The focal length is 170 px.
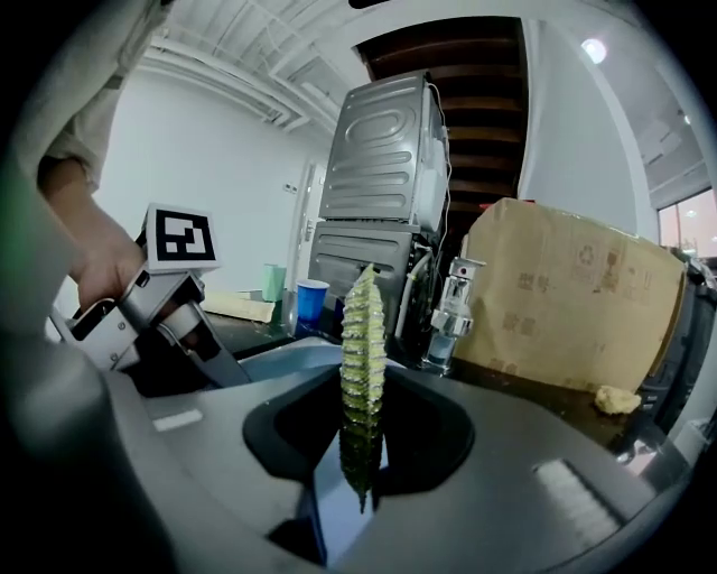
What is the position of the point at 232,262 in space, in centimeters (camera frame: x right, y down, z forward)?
(-152.0, -22.9, 168.6)

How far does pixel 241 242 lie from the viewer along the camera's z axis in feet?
5.62

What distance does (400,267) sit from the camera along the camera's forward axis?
1.946 feet

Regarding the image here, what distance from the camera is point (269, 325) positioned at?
286 mm

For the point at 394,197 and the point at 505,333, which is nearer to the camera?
the point at 505,333

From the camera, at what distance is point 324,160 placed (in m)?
2.26

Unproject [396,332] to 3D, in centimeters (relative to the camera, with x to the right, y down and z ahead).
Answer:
(12.7, 18.9, 61.9)

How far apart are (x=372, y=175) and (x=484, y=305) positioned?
0.63 metres

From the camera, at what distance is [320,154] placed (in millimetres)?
2177

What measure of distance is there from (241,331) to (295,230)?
2.28 metres

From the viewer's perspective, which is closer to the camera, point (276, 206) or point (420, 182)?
point (420, 182)

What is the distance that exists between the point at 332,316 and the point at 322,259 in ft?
1.51

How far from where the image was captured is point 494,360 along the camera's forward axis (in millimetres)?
248

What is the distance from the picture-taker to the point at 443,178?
0.65 metres

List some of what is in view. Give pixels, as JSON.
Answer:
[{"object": "scrubber", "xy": [363, 335]}]

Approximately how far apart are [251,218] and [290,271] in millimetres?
894

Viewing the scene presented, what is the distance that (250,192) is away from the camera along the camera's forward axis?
163.1 centimetres

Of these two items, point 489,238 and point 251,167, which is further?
point 251,167
